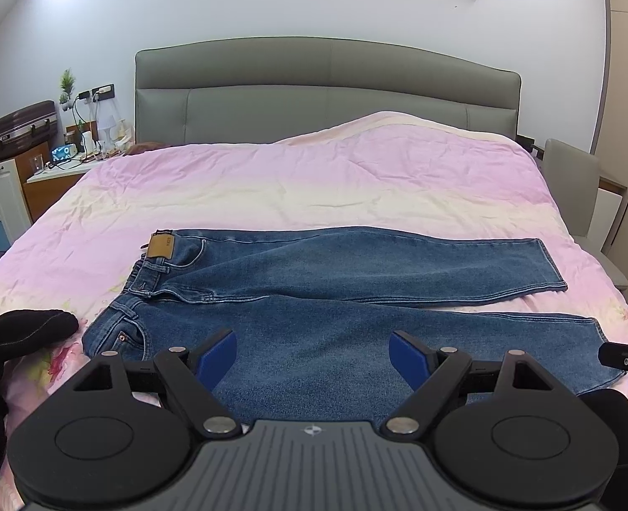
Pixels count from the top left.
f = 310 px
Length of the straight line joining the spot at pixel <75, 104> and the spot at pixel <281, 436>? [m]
about 2.035 m
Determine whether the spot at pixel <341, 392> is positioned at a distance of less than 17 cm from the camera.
no
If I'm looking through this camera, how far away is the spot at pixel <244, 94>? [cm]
about 118.0 cm
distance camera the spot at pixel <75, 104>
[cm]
about 125.1 cm
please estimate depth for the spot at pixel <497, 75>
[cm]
about 113.2 cm
